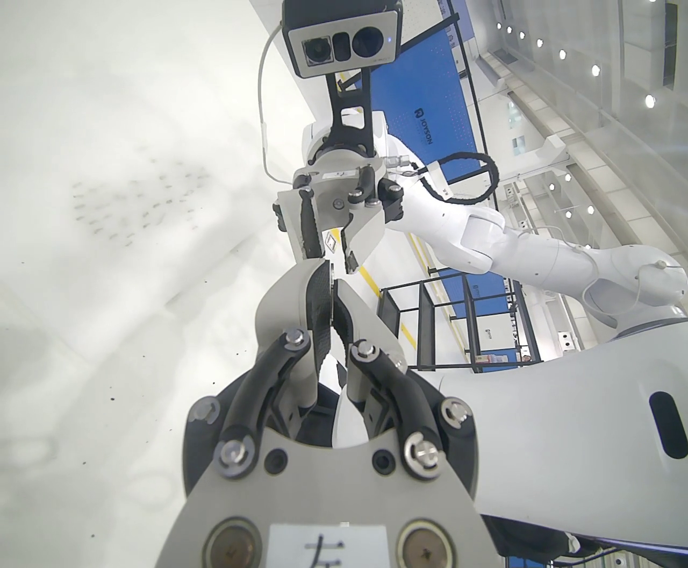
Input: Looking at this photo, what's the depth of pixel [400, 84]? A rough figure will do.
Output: Roughly 8 ft
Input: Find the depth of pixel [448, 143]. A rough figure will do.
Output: Roughly 9 ft
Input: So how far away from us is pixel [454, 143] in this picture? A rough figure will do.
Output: Roughly 9 ft
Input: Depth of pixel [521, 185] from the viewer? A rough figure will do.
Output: Roughly 19 ft
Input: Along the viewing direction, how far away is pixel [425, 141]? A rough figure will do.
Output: Roughly 9 ft
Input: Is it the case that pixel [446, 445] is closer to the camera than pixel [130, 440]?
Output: Yes
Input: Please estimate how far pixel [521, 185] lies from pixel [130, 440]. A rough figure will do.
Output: Roughly 25 ft
